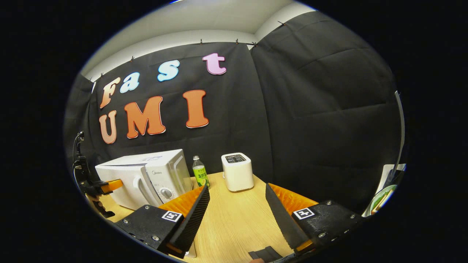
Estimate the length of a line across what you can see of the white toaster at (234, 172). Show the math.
True size ≈ 12.8 cm
Edges: (223, 174), (252, 170)
Size in pixels = √((252 − 223)² + (174 − 170)²) = 29 px
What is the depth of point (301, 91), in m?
0.657
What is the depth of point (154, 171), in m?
0.284
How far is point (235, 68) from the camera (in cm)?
94.0
